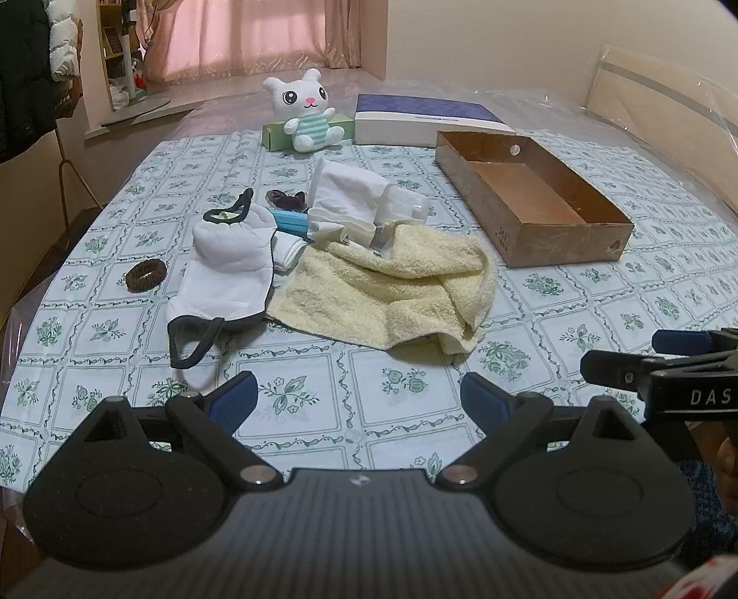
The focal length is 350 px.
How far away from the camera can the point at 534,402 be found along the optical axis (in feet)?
0.27

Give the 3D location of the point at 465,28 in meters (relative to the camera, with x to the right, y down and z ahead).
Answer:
(0.475, -1.198, 1.166)

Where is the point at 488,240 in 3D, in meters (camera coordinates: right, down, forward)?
(0.172, -0.070, 0.437)

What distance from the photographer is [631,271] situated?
39.4cm

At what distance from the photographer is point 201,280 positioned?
1.162ft

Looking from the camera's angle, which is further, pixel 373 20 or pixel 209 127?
pixel 373 20

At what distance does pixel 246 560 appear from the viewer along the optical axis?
0.121 ft

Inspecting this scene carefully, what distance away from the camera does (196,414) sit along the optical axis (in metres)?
0.08

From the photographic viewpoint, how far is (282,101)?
0.57m

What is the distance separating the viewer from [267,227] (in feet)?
1.21

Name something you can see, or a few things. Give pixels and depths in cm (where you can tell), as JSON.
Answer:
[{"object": "crumpled yellow towel", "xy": [392, 286], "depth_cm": 32.4}, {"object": "brown hair tie", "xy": [145, 273]}, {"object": "white plush bunny", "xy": [306, 114], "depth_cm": 59.8}, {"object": "green box", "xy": [276, 133], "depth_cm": 63.8}, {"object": "purple-and-white flat box", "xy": [429, 120], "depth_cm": 65.6}, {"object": "empty cardboard box", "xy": [531, 202], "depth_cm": 51.8}]

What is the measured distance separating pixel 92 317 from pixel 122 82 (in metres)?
1.75

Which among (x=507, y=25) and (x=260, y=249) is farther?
(x=507, y=25)

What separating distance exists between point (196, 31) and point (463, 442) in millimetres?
2391

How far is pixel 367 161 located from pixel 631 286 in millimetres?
499

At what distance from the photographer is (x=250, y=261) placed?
0.34 m

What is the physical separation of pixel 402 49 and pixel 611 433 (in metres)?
1.60

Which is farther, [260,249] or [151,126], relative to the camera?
[151,126]
